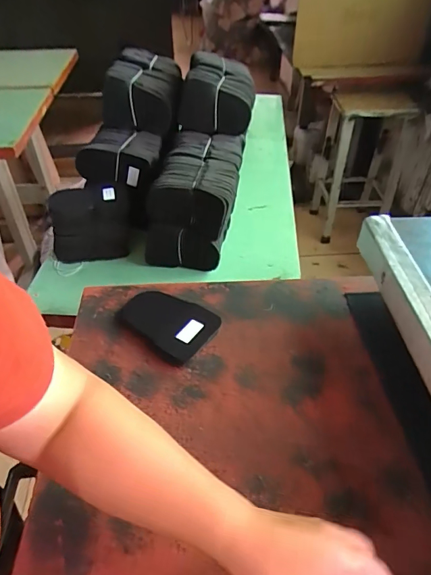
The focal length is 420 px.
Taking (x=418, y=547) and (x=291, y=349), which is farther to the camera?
(x=291, y=349)

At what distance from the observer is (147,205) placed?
76.6 cm

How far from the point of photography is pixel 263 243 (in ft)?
2.997

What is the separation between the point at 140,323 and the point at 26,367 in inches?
12.22

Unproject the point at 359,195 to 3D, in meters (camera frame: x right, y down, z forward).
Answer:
(0.760, -0.485, 2.220)

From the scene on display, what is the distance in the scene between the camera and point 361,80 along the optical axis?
173.6 centimetres

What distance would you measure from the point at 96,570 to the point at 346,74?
2.055 meters

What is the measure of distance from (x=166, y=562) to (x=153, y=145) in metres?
0.727

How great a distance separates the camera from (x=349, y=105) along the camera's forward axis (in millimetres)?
1747

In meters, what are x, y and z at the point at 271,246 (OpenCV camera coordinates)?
(0.119, -0.088, 0.898)

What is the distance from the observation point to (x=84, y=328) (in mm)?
634

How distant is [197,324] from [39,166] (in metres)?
1.716

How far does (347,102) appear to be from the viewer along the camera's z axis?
176.6cm

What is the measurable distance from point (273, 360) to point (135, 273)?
0.387 meters

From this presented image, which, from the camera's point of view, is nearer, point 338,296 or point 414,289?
point 414,289

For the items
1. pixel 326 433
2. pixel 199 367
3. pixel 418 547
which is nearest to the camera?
pixel 418 547

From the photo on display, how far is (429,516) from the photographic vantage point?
1.421 ft

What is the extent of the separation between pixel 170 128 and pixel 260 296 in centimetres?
41.0

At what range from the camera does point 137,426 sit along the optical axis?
0.379 meters

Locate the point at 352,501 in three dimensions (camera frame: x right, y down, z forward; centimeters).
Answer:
(14.9, 23.3, 44.8)

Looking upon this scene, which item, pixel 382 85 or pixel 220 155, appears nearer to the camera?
pixel 220 155

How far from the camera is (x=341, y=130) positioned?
1.800 meters

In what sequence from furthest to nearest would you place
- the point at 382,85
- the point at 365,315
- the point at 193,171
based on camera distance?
the point at 382,85 > the point at 193,171 > the point at 365,315
